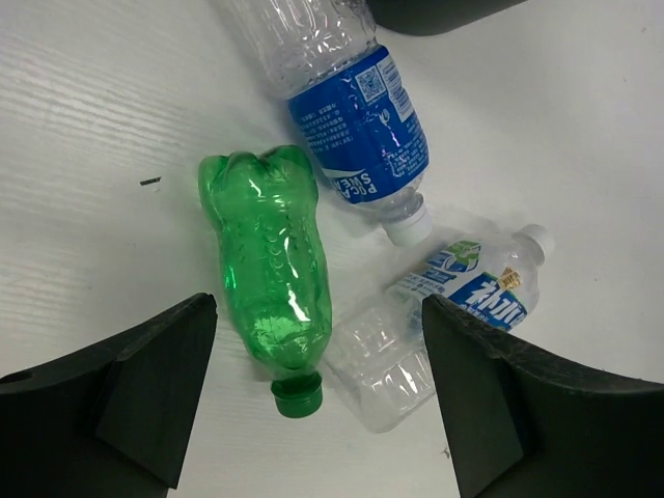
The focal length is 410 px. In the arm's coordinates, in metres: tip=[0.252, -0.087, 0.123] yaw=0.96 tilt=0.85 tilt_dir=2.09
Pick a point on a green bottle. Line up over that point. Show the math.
Green bottle: pixel (259, 201)
Going straight down, the gripper lands at: (268, 270)
Error right in the picture ≈ -0.005 m
Error up in the picture ≈ 0.035 m
Picture right, in the arm's axes = (cos(yaw), sin(yaw)) = (cos(0.96), sin(0.96)) = (0.574, 0.819)
Picture up, in the arm's axes = (-sin(yaw), cos(yaw)) = (-0.819, 0.574)
Move = error right × picture right + error up × picture up = -0.005 × (0.574, 0.819) + 0.035 × (-0.819, 0.574) = (-0.032, 0.016) m
Target = tip + move = (0.252, -0.087) + (-0.032, 0.016) = (0.220, -0.071) m
Distance to move = √((-0.032)² + 0.016²) = 0.036 m
Lined up already (within 0.02 m)? 0.036 ≥ 0.02, so no
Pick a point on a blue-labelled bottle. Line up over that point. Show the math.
Blue-labelled bottle: pixel (326, 64)
Going straight down, the gripper lands at: (268, 270)
Error right in the picture ≈ 0.030 m
Error up in the picture ≈ 0.102 m
Picture right, in the arm's axes = (cos(yaw), sin(yaw)) = (cos(0.96), sin(0.96)) = (0.574, 0.819)
Picture up, in the arm's axes = (-sin(yaw), cos(yaw)) = (-0.819, 0.574)
Move = error right × picture right + error up × picture up = 0.030 × (0.574, 0.819) + 0.102 × (-0.819, 0.574) = (-0.066, 0.083) m
Target = tip + move = (0.252, -0.087) + (-0.066, 0.083) = (0.186, -0.004) m
Distance to move = √((-0.066)² + 0.083²) = 0.106 m
Lined up already (within 0.02 m)? 0.106 ≥ 0.02, so no
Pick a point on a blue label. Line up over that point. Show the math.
Blue label: pixel (358, 121)
Going straight down, the gripper lands at: (268, 270)
Error right in the picture ≈ 0.045 m
Error up in the picture ≈ 0.075 m
Picture right, in the arm's axes = (cos(yaw), sin(yaw)) = (cos(0.96), sin(0.96)) = (0.574, 0.819)
Picture up, in the arm's axes = (-sin(yaw), cos(yaw)) = (-0.819, 0.574)
Move = error right × picture right + error up × picture up = 0.045 × (0.574, 0.819) + 0.075 × (-0.819, 0.574) = (-0.036, 0.080) m
Target = tip + move = (0.252, -0.087) + (-0.036, 0.080) = (0.216, -0.007) m
Distance to move = √((-0.036)² + 0.080²) = 0.088 m
Lined up already (within 0.02 m)? 0.088 ≥ 0.02, so no
